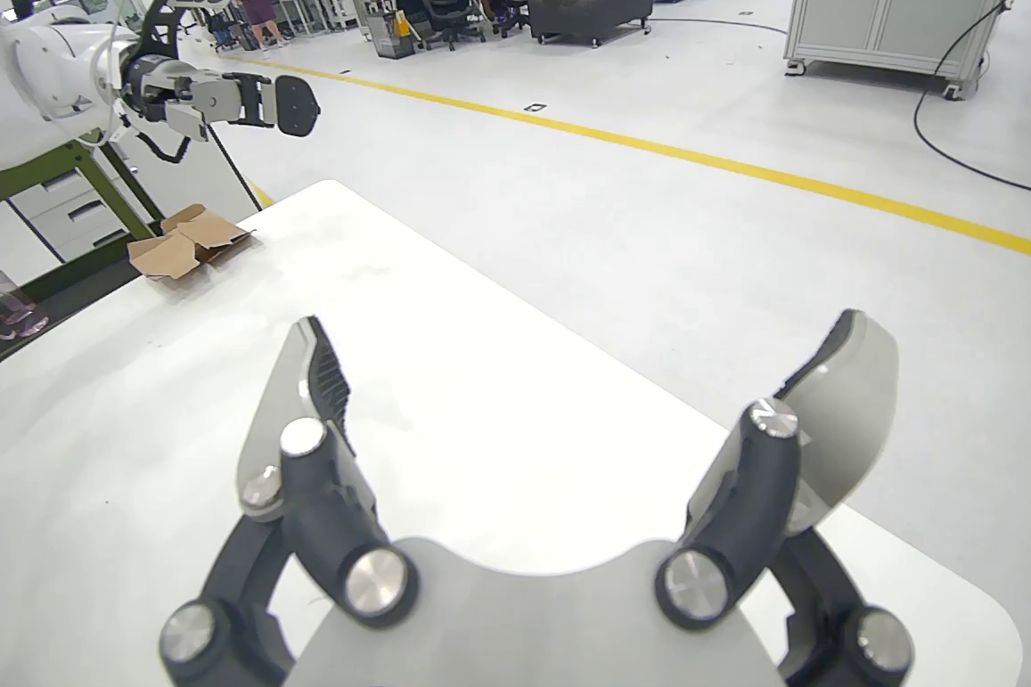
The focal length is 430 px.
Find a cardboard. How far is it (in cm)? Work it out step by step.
Position in the image: (196, 234)
Edges: (139, 271), (221, 217)
Size in the image = √((221 - 139)² + (271 - 217)²) = 98 px
Physical size ≈ 13.5 cm
Depth = focal length · physical size / size in the image = 430 · 13.5 / 98 = 59.2 cm
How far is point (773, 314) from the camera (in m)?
1.201
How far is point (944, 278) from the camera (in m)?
1.198
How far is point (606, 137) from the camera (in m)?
2.148
